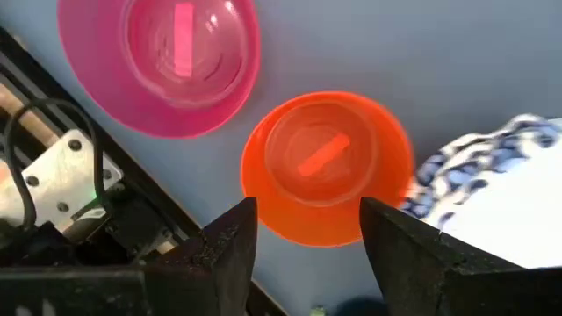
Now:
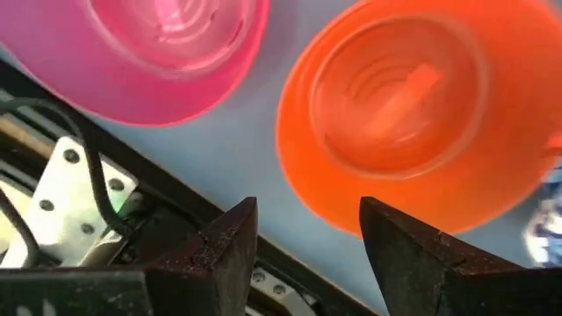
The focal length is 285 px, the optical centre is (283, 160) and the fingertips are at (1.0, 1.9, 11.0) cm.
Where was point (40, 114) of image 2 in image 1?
[61, 111]
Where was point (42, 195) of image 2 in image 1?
[33, 171]
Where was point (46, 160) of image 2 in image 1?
[41, 142]
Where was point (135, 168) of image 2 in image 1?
[124, 164]
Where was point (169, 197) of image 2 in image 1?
[145, 192]
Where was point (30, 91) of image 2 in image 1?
[58, 93]
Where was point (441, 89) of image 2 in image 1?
[350, 152]
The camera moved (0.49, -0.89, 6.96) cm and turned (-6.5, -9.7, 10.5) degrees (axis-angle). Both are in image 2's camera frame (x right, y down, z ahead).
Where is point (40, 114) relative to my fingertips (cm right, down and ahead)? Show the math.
Match in image 1: (61, 111)
Lens distortion: small
Corrected for the turn = (61, 111) rotated by (6.5, 9.7, -10.5) degrees = (120, 118)
Parallax in x = 120 - 40 = 80 px
Pixels from centre = 120 - 283 = -163 px
Depth = (focal length * move right - pixels from centre * move ahead) / parallax = (285 * 0.49 - (-163) * 6.96) / 80 = (139.65 - (-1134.48)) / 80 = 1274.13 / 80 = 15.9 cm
Right of the camera = (x - centre x) * depth / focal length = (40 - 283) * 15.9 / 285 = -13.6 cm
Down from the camera = (y - centre y) * depth / focal length = (114 - 160) * 15.9 / 285 = -2.6 cm
Offset = (right, down, depth) - fingertips = (-13.6, -2.6, 15.9) - (1.0, 1.9, 11.0) = (-14.6, -4.5, 4.9) cm
Is that point where the fingertips would close? no
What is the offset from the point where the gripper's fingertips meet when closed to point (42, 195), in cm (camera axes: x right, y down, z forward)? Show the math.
Match in image 1: (33, 171)
Lens distortion: small
Corrected for the turn = (33, 171) rotated by (6.5, 9.7, -10.5) degrees = (111, 175)
Parallax in x = 111 - 42 = 69 px
Pixels from centre = 111 - 283 = -172 px
Depth = (focal length * move right - pixels from centre * move ahead) / parallax = (285 * 0.49 - (-172) * 6.96) / 69 = (139.65 - (-1197.12)) / 69 = 1336.77 / 69 = 19.4 cm
Right of the camera: about -16.6 cm
Down from the camera: about 2.4 cm
Offset = (right, down, depth) - fingertips = (-16.6, 2.4, 19.4) - (1.0, 1.9, 11.0) = (-17.6, 0.5, 8.4) cm
Is that point where the fingertips would close? no
